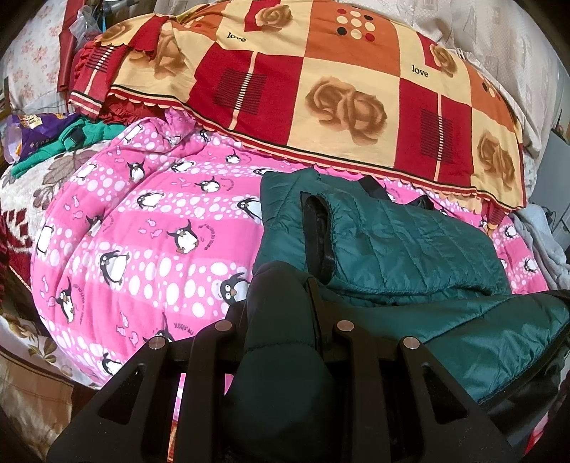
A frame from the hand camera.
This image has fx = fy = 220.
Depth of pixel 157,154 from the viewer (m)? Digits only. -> 0.392
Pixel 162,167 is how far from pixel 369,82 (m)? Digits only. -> 0.538
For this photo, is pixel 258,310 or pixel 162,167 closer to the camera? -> pixel 258,310
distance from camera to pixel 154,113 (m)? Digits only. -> 0.365
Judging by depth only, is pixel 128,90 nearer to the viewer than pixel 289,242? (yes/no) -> no
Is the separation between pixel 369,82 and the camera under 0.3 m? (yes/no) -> no
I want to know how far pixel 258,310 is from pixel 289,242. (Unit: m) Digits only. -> 0.141
